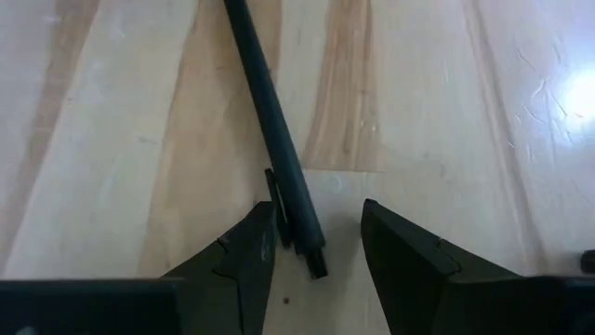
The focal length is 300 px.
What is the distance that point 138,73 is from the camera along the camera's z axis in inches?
5.13

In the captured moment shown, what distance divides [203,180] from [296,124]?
0.142 ft

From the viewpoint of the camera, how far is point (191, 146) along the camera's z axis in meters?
0.120

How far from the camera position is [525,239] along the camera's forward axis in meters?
0.114

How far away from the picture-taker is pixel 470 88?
0.448ft

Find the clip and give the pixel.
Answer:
(275, 200)

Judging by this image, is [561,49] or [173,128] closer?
[173,128]

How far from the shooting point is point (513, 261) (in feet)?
0.365

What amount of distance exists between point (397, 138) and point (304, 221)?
54 millimetres

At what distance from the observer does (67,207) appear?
0.109 meters

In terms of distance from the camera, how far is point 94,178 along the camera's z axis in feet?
0.372

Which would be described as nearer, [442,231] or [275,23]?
[442,231]

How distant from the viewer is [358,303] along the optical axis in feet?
0.340

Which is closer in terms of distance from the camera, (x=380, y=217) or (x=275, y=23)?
(x=380, y=217)

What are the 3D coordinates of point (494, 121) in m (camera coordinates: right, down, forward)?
(0.087, -0.020, 0.131)

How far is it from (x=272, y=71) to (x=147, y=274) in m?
0.095

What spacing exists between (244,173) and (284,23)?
7.7 centimetres

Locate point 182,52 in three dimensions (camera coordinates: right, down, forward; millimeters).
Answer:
(-51, -51, 135)
